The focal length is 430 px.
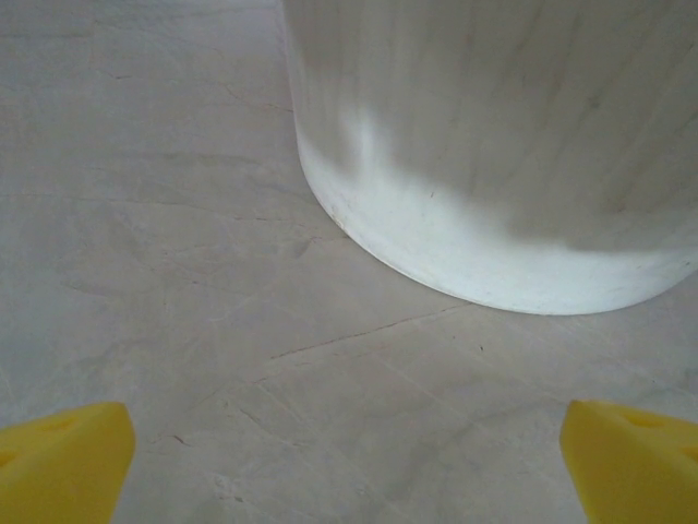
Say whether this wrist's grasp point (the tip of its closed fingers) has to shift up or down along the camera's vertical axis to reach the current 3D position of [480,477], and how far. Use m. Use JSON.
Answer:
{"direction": "down", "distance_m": 0.034}

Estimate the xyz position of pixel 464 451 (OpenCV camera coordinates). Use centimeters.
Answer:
(4.0, 6.2, 14.1)

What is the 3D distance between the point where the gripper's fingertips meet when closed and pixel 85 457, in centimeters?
5.0

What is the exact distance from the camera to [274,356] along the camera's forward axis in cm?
15.9

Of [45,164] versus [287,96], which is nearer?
[45,164]

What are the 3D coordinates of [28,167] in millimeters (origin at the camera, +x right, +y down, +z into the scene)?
(-159, -48, 214)

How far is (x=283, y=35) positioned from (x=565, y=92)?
261 millimetres

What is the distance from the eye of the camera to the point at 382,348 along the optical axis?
163mm

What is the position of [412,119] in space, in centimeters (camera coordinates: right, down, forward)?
(2.0, -4.2, 12.4)

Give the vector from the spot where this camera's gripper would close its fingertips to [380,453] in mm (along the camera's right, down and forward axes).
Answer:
(11, 27, 47)

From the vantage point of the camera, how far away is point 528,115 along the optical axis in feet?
0.346

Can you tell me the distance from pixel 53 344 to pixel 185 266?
0.055 metres

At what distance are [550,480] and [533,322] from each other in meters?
0.059

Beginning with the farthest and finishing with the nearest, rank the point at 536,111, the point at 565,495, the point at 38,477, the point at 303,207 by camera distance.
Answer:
1. the point at 303,207
2. the point at 565,495
3. the point at 536,111
4. the point at 38,477

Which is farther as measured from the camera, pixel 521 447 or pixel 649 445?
pixel 521 447

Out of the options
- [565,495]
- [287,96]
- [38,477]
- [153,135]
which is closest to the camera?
[38,477]

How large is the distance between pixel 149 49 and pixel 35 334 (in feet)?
0.707

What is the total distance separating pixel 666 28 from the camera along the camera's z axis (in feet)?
0.269

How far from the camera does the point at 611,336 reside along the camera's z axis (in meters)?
0.170

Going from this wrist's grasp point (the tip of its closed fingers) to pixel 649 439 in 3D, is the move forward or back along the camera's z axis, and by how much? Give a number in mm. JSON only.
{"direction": "back", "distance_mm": 22}

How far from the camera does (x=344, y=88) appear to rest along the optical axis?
0.135 m

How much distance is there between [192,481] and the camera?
0.435 feet

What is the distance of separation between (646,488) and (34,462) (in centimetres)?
9.7

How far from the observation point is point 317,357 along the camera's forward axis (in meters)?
0.159

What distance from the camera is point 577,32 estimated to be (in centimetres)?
8.7

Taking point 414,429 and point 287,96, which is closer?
point 414,429

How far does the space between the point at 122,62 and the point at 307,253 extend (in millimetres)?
201
